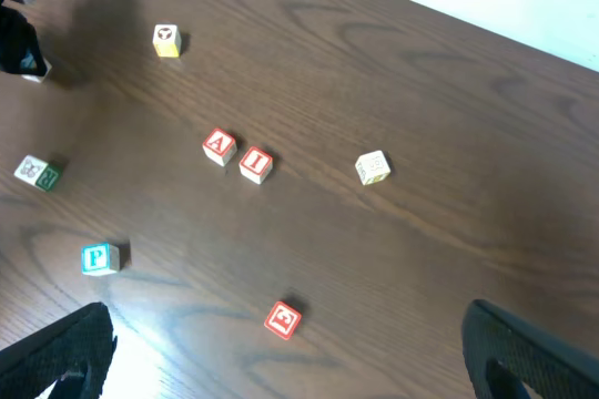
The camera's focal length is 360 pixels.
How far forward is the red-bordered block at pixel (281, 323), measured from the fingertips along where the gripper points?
The red-bordered block at pixel (281, 323): 22.2 centimeters.

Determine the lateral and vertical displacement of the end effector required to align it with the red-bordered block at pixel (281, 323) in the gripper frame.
Shift 0.2 centimeters to the left and 21.0 centimeters down.

